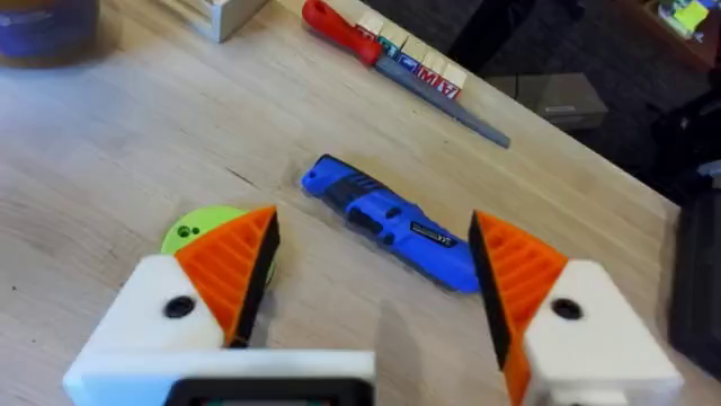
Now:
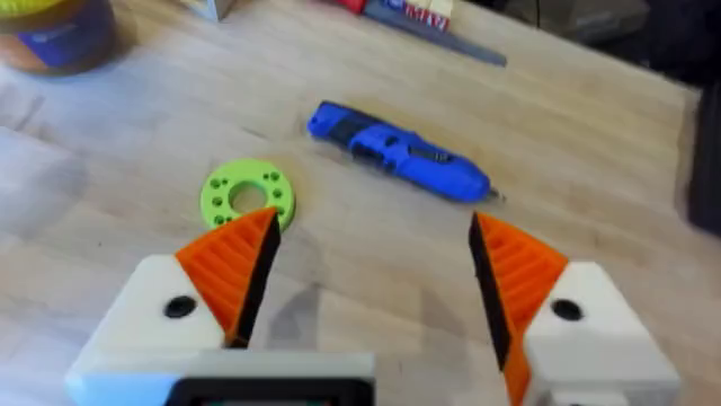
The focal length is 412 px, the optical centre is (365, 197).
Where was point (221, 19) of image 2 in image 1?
[222, 42]
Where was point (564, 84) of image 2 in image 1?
[562, 176]
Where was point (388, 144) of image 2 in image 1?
[389, 216]
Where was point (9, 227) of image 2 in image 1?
out of view
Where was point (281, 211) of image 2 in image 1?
hidden
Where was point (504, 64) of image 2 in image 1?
[506, 146]
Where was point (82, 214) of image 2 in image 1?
[2, 244]
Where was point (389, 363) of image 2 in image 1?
out of view
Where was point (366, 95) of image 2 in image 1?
[368, 154]
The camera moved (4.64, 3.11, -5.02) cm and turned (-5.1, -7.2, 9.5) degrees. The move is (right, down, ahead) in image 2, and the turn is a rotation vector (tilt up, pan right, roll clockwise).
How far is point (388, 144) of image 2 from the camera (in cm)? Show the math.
In image 1: (389, 216)
Lens distortion: small
With the camera's turn undone = (389, 216) rotated by (5.1, 7.2, -9.5) degrees = (441, 171)
Shift in x = 441 - 388 = 53 px
Pixels from centre = 441 - 365 = 76 px
Depth = (focal length × move right - pixels from centre × move ahead) / shift = (412 × 4.64 - 76 × (-5.02)) / 53 = (1911.68 - (-381.52)) / 53 = 2293.2 / 53 = 43.3 cm
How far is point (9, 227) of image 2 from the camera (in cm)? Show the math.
In image 1: out of view, so can't triangulate
Depth ≈ 37.7 cm
